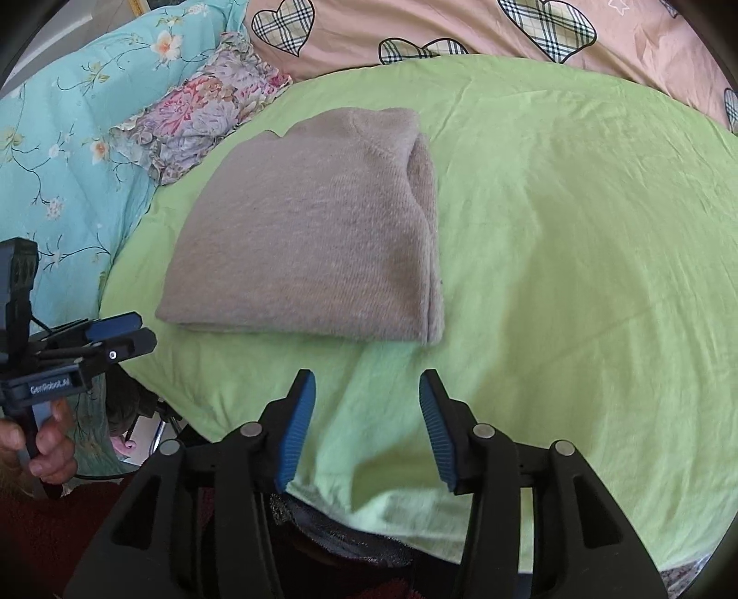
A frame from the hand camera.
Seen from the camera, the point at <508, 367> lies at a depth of 0.142 m.
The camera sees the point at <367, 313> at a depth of 0.146 m.
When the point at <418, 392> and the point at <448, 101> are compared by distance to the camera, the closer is the point at <418, 392>.
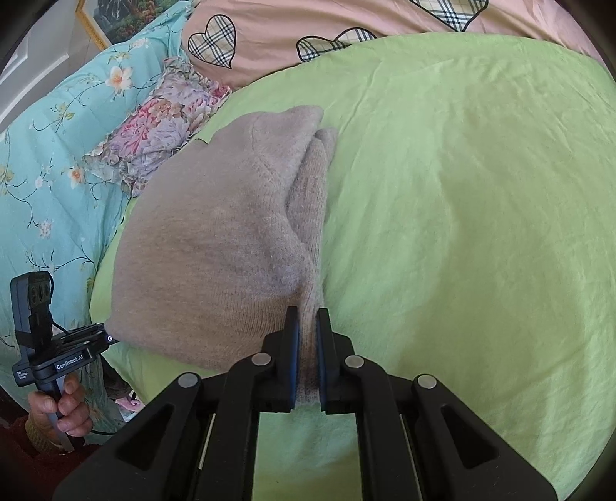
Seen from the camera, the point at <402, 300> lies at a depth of 0.124 m.
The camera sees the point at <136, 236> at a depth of 0.181 m.
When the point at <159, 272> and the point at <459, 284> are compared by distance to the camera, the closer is the point at <459, 284>.
